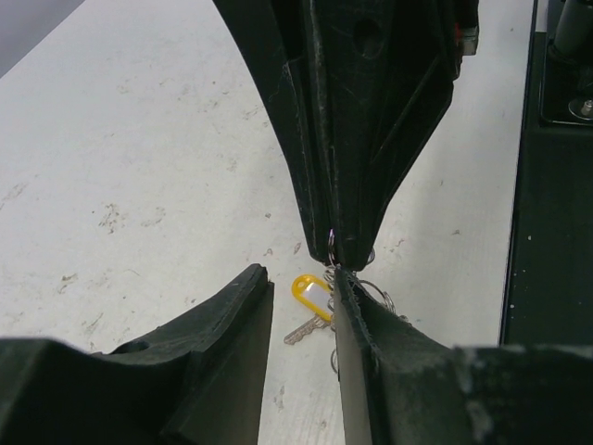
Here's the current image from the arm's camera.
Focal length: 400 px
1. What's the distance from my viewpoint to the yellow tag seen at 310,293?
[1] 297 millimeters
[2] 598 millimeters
1
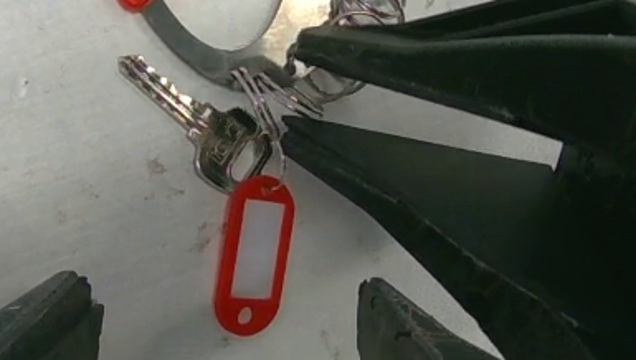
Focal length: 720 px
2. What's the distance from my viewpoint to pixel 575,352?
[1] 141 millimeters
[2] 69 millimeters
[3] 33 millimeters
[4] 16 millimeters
1
